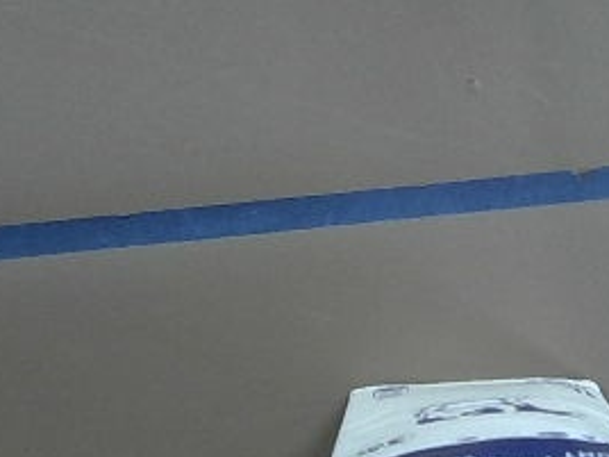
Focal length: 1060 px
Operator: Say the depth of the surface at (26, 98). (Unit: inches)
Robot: 12.8 inches
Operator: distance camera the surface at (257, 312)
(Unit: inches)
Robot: 12.6 inches
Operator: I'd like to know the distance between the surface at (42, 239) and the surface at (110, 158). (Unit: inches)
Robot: 1.2 inches
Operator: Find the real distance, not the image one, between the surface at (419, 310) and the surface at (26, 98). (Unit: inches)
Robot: 5.1 inches
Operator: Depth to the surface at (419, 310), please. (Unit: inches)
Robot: 12.4 inches
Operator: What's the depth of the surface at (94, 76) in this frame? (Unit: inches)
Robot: 12.7 inches
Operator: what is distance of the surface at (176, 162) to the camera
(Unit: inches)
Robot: 12.6 inches
